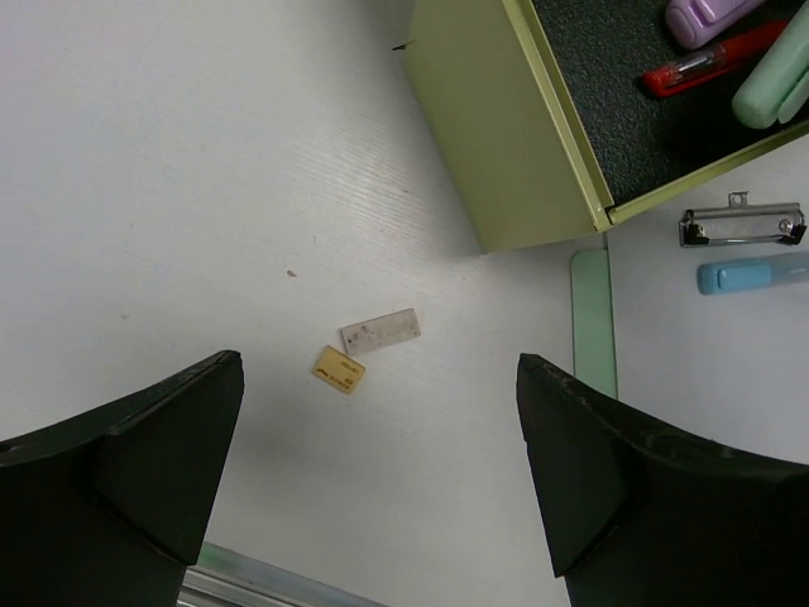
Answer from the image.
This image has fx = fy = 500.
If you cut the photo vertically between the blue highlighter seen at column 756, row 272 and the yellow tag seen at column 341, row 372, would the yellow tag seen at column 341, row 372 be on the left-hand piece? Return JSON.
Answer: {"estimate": "yes"}
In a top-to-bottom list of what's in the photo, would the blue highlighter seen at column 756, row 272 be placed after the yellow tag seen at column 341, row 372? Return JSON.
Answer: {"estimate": "no"}
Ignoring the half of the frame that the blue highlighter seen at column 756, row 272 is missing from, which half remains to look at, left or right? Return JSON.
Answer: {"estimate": "right"}
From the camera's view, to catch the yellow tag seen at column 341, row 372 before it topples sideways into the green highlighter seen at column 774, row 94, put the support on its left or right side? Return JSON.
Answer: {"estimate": "right"}
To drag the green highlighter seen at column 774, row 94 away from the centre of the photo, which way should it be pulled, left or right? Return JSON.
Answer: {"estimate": "right"}
